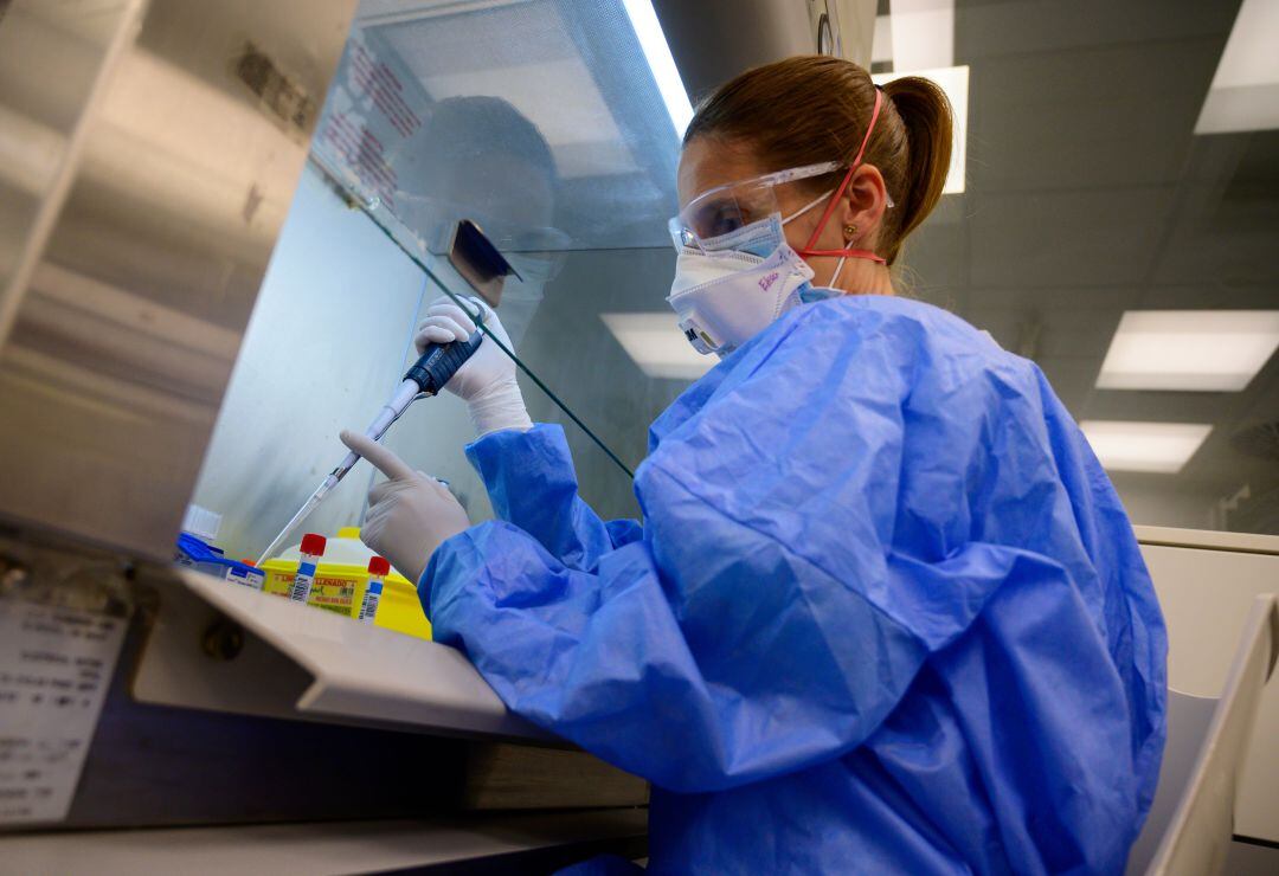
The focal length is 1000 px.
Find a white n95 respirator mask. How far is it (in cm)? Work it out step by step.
Position in the image: (734, 295)
Endpoints: (675, 314), (811, 270)
Span in the image = sqrt((811 - 675)^2 + (314 - 270)^2) = 143 px
Real span ≈ 12.6 cm
Depth = focal length * real span / span in the image = 1000 * 12.6 / 143 = 88.1 cm
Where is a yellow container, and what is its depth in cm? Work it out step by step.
Position in the image: (352, 592)
Endpoints: (262, 564), (429, 622)
Span in the image = sqrt((429 - 262)^2 + (622 - 564)^2) = 177 px
Real span ≈ 14.6 cm
Depth = focal length * real span / span in the image = 1000 * 14.6 / 177 = 82.5 cm
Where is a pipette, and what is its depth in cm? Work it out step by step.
Position in the image: (390, 411)
Endpoints: (257, 564), (482, 316)
Span in the image = sqrt((482 - 257)^2 + (564 - 316)^2) = 335 px
Real span ≈ 30.4 cm
Depth = focal length * real span / span in the image = 1000 * 30.4 / 335 = 90.7 cm
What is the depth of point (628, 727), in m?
0.54
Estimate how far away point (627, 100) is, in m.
0.98
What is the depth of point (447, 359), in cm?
91.0
